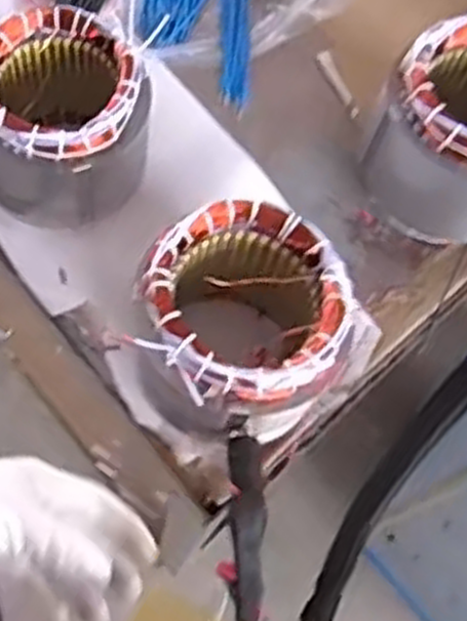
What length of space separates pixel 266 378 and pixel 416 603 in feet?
3.35

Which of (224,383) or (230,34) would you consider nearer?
(224,383)

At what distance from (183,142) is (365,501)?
1.318ft

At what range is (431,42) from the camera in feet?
2.29

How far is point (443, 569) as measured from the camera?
1.39m

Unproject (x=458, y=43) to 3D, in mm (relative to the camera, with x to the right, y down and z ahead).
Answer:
(192, -230, 710)

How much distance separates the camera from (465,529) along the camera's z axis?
1372 millimetres

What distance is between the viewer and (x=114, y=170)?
67.7 cm

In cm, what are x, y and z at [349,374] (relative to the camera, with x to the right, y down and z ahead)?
(9.6, 5.1, 74.7)

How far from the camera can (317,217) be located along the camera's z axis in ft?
2.64

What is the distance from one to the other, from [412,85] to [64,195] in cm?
30.6

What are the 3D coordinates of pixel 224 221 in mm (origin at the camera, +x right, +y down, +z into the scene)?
(-7, -66, 604)

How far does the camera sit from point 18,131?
0.61 meters

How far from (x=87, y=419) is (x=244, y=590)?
76.3cm

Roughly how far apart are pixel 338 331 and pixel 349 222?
248 mm

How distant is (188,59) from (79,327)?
1.029ft

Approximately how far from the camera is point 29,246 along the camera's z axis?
2.462ft

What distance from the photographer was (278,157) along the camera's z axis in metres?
0.82

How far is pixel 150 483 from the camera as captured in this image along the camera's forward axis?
1.30 metres
